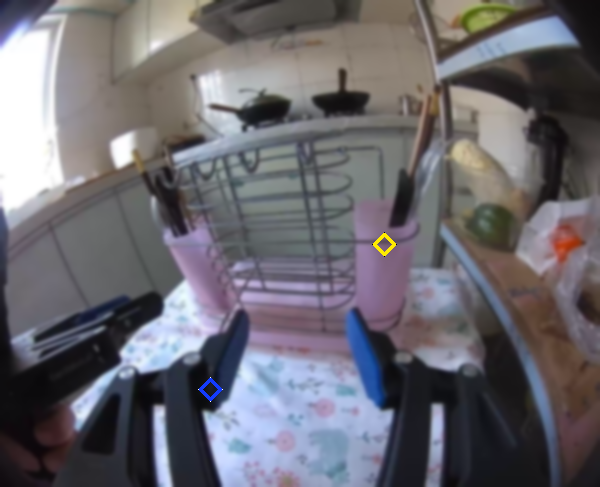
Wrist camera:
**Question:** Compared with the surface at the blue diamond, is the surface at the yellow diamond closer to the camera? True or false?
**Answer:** false

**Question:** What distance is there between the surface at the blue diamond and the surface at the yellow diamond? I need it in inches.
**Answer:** 6.4 in

